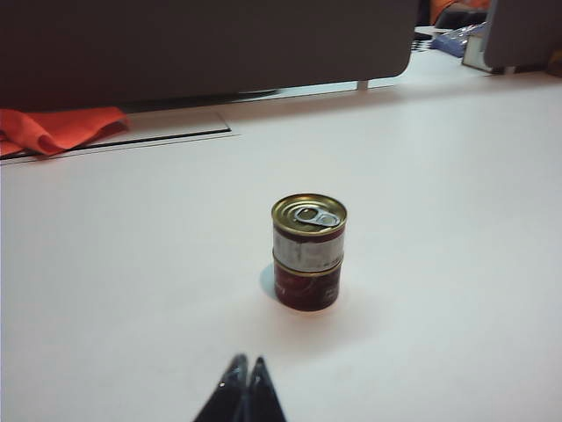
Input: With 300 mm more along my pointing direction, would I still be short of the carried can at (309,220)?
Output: nope
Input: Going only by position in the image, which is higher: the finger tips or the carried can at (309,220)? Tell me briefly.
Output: In the image, the carried can at (309,220) appears higher than the finger tips.
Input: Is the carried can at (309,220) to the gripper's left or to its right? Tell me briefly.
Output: The carried can at (309,220)? right.
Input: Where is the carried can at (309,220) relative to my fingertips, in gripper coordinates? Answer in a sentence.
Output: Move the gripper 22 mm right, 59 mm down and 173 mm forward.
